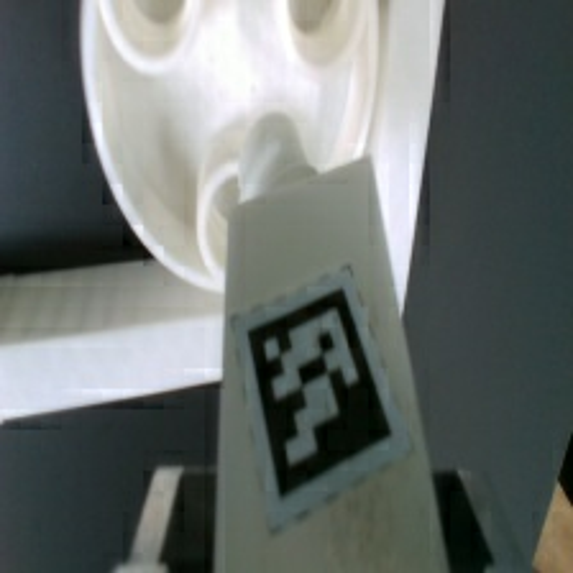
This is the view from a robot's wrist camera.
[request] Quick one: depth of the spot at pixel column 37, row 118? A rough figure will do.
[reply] Around 0.16 metres.
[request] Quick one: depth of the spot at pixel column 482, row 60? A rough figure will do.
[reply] Around 0.19 metres.
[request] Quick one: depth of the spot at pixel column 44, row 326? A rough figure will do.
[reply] Around 0.16 metres.
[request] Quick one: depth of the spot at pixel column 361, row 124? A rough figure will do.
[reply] Around 0.16 metres.
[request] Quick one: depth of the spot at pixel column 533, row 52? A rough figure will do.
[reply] Around 0.19 metres.
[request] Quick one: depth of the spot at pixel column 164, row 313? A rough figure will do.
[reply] Around 0.16 metres.
